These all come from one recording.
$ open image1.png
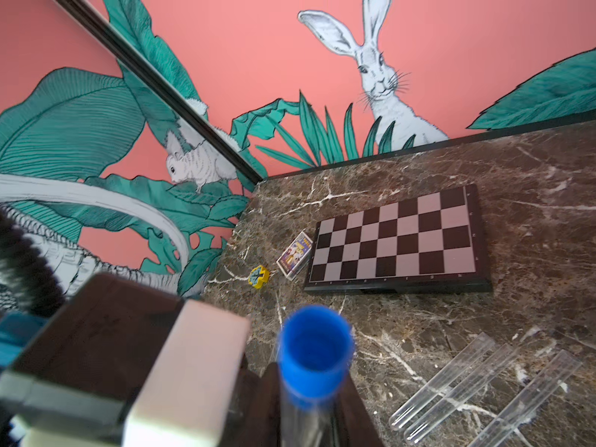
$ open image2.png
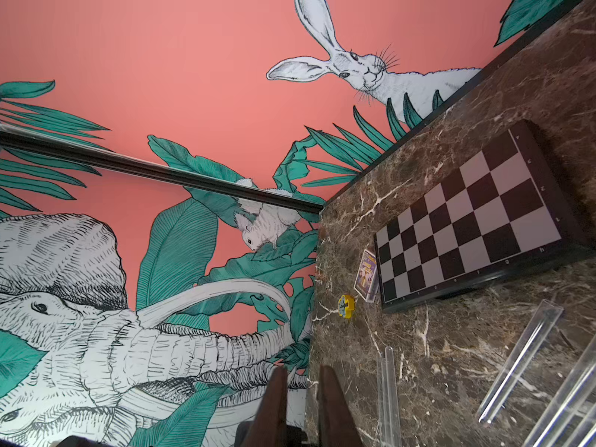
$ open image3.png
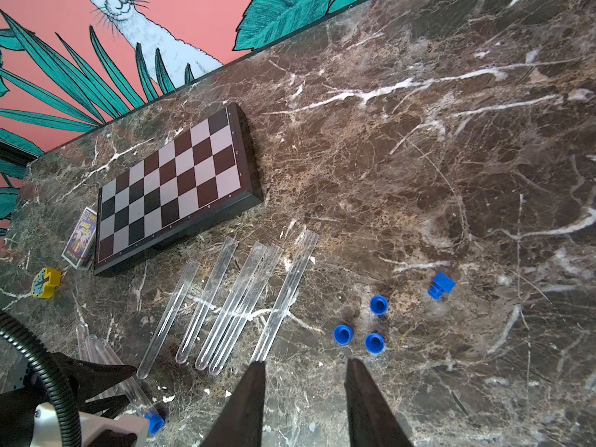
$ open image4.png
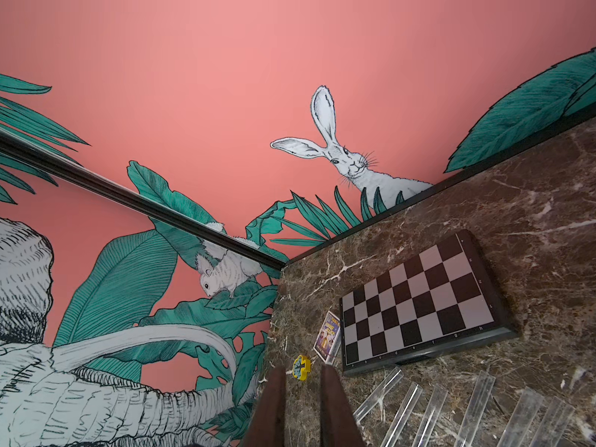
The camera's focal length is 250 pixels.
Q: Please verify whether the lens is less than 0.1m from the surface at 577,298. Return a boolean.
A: false
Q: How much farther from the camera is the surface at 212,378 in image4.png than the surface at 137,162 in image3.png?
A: 0.277m
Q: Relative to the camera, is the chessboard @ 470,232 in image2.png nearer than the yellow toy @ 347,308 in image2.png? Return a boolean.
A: true
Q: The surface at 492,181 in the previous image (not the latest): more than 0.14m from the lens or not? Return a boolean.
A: true
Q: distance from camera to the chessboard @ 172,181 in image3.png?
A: 0.359m
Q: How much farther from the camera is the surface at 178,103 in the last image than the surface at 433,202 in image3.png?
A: 0.250m
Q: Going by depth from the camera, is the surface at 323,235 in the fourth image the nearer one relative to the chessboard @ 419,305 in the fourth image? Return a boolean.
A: false
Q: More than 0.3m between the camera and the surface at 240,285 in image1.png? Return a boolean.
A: true
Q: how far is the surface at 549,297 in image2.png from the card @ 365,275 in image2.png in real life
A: 0.302m
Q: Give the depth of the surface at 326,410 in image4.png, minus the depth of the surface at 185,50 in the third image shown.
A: -0.380m
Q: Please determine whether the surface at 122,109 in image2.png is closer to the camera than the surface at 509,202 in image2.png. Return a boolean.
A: false
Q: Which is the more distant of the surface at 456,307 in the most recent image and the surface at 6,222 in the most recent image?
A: the surface at 6,222 in the most recent image
